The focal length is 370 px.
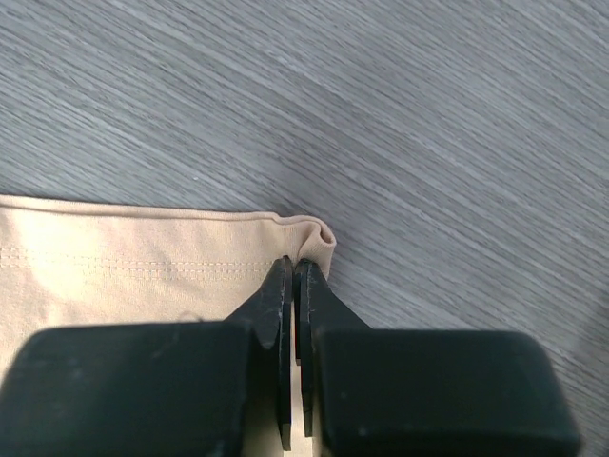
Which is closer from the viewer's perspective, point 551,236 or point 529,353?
point 529,353

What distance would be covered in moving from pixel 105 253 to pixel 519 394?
14.9 centimetres

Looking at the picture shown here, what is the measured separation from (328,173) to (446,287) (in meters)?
0.072

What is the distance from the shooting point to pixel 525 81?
158mm

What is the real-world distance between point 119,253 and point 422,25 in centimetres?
15.3

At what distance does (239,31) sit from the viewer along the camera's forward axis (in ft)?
0.474

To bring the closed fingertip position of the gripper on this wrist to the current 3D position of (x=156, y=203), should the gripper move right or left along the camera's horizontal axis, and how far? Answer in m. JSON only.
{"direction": "left", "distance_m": 0.056}

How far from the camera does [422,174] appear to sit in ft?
0.516

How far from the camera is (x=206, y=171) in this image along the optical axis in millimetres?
148

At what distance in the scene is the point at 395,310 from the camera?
16.1 centimetres

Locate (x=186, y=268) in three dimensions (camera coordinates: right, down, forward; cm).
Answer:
(-4.7, 1.6, 14.8)

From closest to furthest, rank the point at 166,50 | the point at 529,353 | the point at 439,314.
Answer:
the point at 529,353, the point at 166,50, the point at 439,314

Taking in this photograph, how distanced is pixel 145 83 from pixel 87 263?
0.240 feet

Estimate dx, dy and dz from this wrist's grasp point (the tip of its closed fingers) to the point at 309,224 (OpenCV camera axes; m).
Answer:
(0.004, -0.020, 0.000)

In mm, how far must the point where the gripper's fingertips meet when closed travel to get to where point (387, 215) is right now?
45

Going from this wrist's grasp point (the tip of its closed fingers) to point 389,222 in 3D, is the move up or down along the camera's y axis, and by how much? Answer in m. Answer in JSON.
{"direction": "up", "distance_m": 0.020}

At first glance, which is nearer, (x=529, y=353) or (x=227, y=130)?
(x=529, y=353)

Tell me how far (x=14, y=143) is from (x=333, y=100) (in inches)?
4.86

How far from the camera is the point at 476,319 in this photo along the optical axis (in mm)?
166

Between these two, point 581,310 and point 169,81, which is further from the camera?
point 581,310

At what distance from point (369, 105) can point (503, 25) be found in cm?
6.7

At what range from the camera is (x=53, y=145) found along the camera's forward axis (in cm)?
14.1

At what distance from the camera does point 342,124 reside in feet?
0.498

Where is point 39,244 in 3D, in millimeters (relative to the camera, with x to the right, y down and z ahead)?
(-102, 6, 142)

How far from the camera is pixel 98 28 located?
0.456 feet

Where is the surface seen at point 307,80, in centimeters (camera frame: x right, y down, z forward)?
(0.1, -5.9, 14.9)

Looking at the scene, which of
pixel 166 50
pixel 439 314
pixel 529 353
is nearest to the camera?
pixel 529 353
